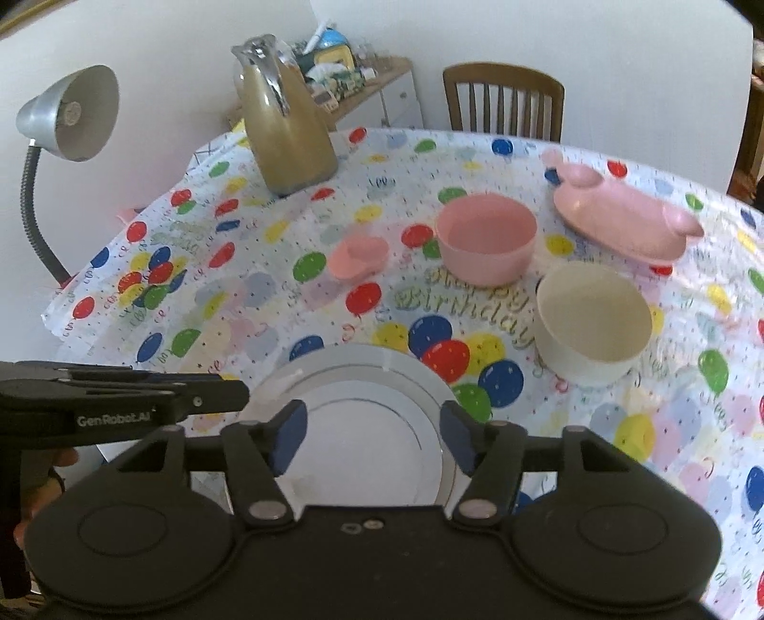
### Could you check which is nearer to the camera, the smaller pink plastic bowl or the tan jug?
The smaller pink plastic bowl

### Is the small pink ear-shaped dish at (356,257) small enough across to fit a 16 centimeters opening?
Yes

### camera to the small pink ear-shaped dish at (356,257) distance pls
41 centimeters

